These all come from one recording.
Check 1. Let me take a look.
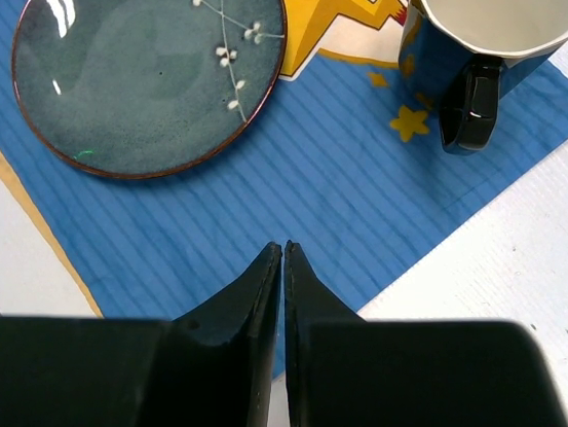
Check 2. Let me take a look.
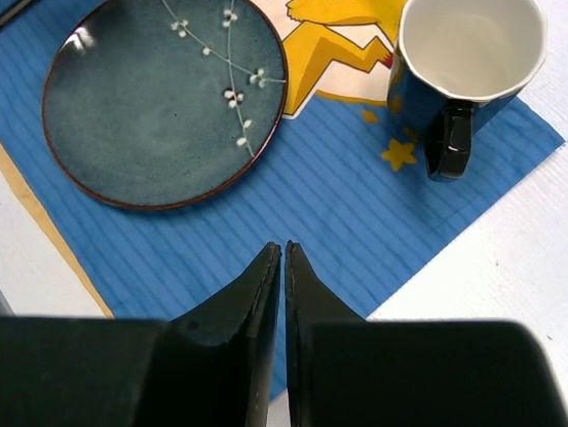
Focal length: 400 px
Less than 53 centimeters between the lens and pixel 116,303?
Yep.
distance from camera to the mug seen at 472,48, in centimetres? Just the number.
23.5
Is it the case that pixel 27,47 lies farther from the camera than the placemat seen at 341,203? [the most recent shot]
Yep.
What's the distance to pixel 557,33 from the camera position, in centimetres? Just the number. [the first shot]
18.0
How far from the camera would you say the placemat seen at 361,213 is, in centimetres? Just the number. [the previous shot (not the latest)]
28.2
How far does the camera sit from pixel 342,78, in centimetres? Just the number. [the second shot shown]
34.5
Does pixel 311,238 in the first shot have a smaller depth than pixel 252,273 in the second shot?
Nope.
